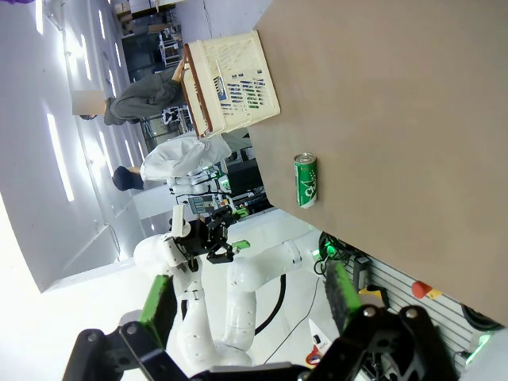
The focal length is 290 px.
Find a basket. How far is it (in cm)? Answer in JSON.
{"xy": [226, 81], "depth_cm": 70.7}
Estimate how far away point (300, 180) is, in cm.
67.3
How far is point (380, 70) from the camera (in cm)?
36.1
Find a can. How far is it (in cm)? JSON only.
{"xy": [305, 164], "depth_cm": 64.6}
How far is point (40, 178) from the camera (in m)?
2.395
